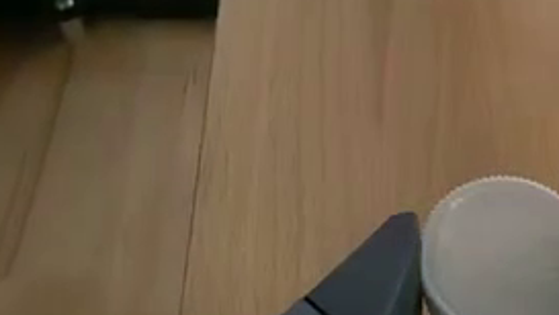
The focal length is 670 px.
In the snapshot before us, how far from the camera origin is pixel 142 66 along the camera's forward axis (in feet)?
1.329

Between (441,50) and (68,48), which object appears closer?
(441,50)

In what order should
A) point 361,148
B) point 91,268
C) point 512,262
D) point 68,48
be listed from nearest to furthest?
point 512,262, point 361,148, point 91,268, point 68,48

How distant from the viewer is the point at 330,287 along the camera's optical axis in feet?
0.257

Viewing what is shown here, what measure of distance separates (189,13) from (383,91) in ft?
0.841

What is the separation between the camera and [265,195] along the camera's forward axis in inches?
6.82

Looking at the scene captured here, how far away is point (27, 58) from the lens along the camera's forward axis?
0.413 m

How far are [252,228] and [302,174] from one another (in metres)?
0.019

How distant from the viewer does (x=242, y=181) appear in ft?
0.579

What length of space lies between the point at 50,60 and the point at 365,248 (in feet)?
1.164

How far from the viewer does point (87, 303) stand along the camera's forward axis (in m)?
0.320

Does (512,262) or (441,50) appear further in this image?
(441,50)

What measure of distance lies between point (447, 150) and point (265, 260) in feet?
0.187

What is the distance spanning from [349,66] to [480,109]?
41 mm

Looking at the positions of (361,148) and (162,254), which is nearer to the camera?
(361,148)

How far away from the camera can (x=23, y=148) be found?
0.374m

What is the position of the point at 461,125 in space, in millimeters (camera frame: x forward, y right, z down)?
(183, 51, -9)

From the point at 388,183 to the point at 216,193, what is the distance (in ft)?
0.142

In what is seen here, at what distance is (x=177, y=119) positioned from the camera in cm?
38.0

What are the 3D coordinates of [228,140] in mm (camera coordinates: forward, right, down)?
(185, -12, -5)

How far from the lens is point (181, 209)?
1.135ft

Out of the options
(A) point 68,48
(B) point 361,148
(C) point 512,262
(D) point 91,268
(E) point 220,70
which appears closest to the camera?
(C) point 512,262

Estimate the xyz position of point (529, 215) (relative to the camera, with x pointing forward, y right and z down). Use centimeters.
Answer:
(9.4, 3.7, 0.9)
